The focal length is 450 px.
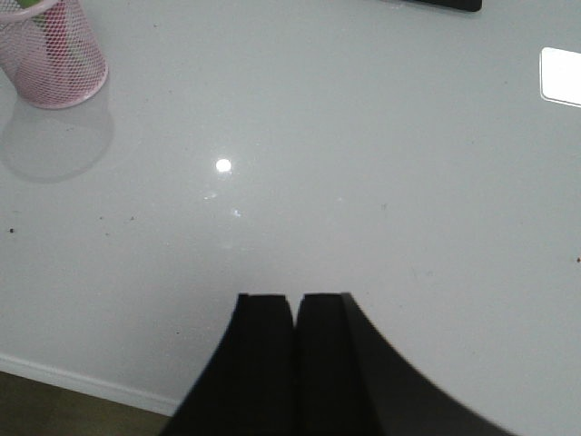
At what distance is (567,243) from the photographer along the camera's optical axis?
350 mm

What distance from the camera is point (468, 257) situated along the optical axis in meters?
0.343

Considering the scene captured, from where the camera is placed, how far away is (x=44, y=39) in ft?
1.102

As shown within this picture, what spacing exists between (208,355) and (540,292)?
244mm

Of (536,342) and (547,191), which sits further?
(547,191)

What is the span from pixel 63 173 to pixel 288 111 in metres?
0.196

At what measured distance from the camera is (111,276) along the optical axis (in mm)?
327

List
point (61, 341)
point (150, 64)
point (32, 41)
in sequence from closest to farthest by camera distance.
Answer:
point (61, 341), point (32, 41), point (150, 64)

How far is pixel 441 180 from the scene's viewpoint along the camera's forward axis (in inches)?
14.74

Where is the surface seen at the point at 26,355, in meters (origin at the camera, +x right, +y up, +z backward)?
(-0.173, -0.098, -0.300)

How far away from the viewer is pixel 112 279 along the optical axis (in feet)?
1.070

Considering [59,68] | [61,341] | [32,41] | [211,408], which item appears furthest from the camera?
[59,68]

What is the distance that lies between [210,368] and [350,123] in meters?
0.340

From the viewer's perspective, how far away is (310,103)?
40.9 centimetres

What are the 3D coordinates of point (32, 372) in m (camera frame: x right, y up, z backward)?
(-0.167, -0.108, -0.295)

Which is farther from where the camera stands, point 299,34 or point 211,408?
point 299,34

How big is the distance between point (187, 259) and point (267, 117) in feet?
0.482

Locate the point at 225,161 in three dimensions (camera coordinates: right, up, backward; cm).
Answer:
(-5.2, 3.9, -37.6)

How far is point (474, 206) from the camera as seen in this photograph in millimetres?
363

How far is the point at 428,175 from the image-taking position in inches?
14.80

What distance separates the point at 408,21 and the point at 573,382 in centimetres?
35.5

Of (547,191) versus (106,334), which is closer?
(106,334)

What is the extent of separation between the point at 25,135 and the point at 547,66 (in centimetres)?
48.4
